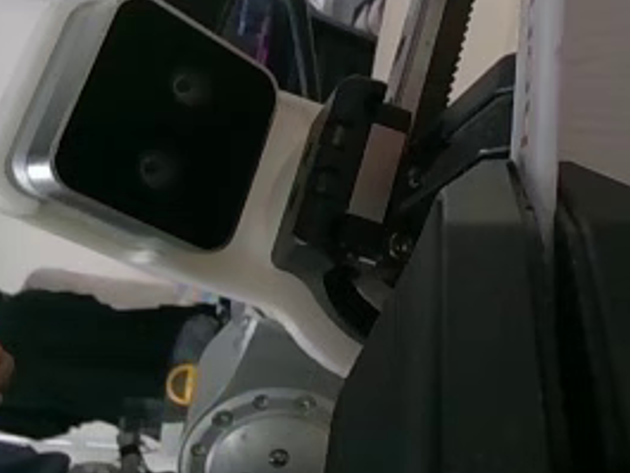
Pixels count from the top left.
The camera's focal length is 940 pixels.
Prompt: How far is point (96, 51) from where the picture was taken? Answer in cm. No need to be exact.
Response: It's roughly 17 cm from the lens.

Prompt: How far is point (367, 248) from where the picture was taken? Answer in cm. No need to be exact.
Response: It's roughly 18 cm from the lens.

Prompt: How far is point (243, 386) from where the picture was taken? Answer in cm. No need to be exact.
Response: It's roughly 27 cm from the lens.

Prompt: How far is point (243, 67) from where the picture was taken? Answer in cm. No need to be exact.
Response: It's roughly 19 cm from the lens.

Prompt: How far is point (469, 276) from where the picture was taken? Answer in cm. No need to be exact.
Response: It's roughly 7 cm from the lens.

Prompt: How far is point (350, 312) from where the picture was taken? Answer in cm. No need to be exact.
Response: It's roughly 19 cm from the lens.

